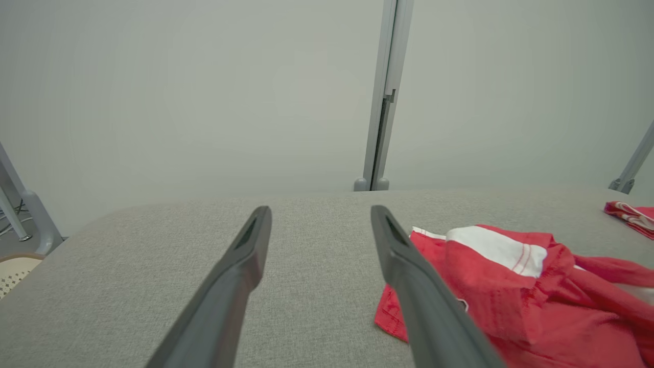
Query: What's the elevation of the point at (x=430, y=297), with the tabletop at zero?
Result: approximately 14.9 cm
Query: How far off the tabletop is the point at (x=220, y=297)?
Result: approximately 14.9 cm
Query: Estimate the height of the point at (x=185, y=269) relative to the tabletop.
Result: approximately 0.0 cm
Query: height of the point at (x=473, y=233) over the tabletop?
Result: approximately 6.3 cm
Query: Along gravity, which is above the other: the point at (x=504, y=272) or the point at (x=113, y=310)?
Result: the point at (x=504, y=272)
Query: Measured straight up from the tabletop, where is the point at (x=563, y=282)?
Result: approximately 4.7 cm
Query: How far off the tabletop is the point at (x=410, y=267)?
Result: approximately 15.0 cm
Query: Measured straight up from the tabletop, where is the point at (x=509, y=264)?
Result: approximately 5.9 cm
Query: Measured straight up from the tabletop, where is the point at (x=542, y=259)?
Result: approximately 6.4 cm
